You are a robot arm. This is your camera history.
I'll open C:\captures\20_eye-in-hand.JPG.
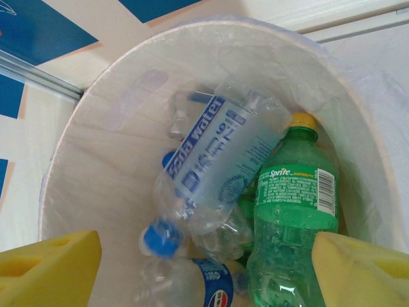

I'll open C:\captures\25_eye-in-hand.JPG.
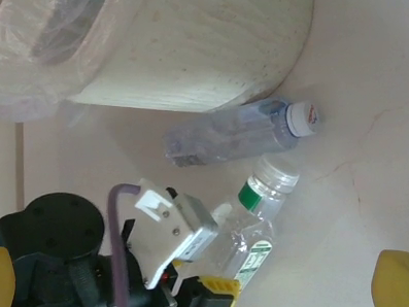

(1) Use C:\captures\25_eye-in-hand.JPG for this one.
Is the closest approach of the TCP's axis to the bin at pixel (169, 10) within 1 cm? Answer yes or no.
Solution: no
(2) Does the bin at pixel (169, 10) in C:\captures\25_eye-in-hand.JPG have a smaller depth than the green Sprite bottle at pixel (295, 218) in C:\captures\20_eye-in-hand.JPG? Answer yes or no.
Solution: no
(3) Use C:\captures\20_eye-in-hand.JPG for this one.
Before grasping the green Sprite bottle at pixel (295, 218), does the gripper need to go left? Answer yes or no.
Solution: no
